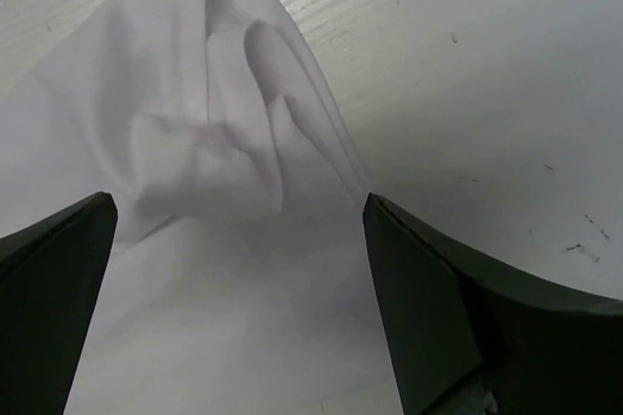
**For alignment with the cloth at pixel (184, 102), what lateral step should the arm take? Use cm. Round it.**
3 cm to the left

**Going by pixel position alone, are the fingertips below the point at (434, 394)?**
no

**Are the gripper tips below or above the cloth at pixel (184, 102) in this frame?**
below

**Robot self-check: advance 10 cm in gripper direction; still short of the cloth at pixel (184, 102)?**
no

